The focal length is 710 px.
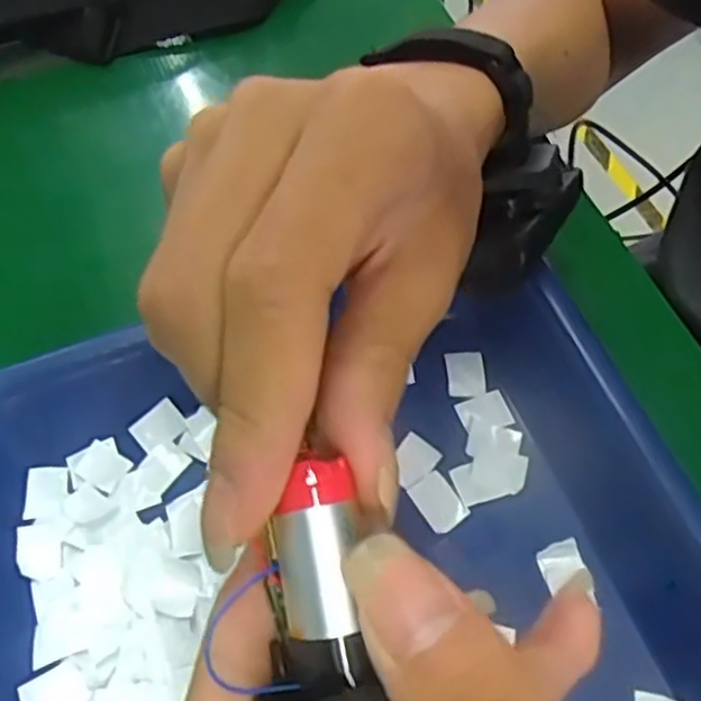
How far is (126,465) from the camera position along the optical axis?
28.4 cm

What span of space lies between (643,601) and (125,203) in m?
0.294

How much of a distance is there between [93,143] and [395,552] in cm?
32.1

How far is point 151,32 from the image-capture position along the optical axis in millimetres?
382

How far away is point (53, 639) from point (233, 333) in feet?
0.604

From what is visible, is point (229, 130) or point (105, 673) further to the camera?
point (105, 673)

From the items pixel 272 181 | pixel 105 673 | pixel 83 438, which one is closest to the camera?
pixel 272 181

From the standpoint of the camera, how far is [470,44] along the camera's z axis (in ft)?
0.770

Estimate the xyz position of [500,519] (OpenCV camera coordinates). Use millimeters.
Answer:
(55, 62, 275)

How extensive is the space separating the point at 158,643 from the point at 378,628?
0.515ft

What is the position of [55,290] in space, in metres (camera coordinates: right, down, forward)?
(-0.160, -0.033, 0.375)

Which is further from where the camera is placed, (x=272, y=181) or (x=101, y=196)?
(x=101, y=196)

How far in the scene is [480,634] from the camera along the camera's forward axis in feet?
0.386

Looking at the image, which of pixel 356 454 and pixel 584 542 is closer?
pixel 356 454

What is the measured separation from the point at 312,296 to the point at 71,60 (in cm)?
34.7

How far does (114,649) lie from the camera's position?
0.251 m

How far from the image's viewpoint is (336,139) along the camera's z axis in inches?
5.14

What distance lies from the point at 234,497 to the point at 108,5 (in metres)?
0.355

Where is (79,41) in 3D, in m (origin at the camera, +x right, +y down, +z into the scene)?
(-0.156, -0.178, 0.384)

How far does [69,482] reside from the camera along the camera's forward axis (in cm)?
28.3

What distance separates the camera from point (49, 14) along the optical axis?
14.78 inches

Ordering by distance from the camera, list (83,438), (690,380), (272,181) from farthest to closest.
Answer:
(690,380) > (83,438) > (272,181)

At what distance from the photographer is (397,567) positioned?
12.2 cm
